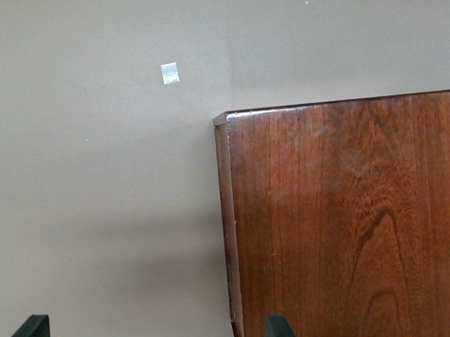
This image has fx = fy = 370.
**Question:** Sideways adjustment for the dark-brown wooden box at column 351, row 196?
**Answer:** Right by 0.184 meters

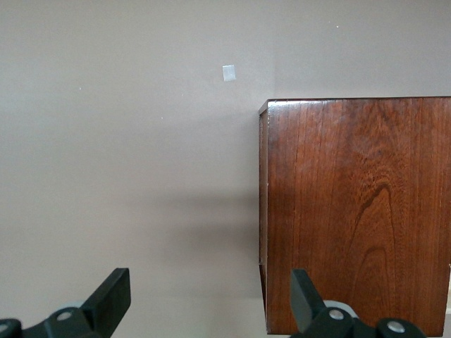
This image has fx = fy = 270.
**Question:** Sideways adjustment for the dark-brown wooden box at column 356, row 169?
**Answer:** Right by 0.181 meters

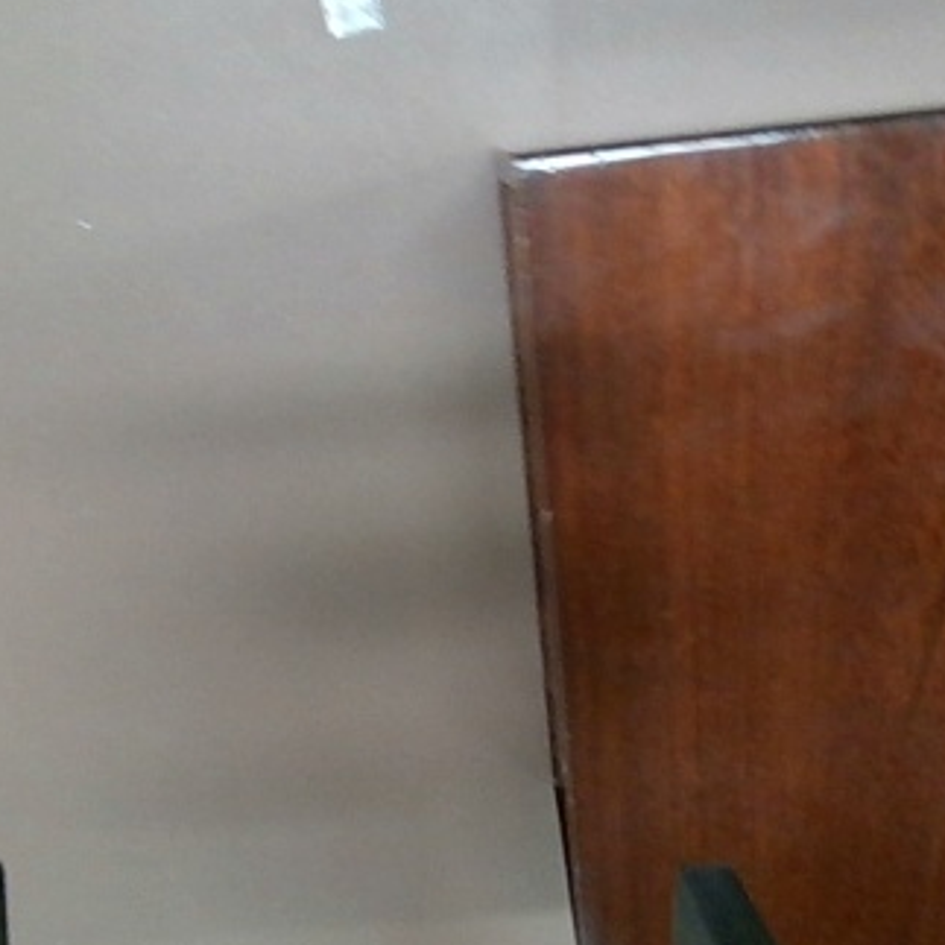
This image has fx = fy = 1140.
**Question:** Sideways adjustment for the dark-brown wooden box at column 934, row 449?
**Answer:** Right by 0.174 meters

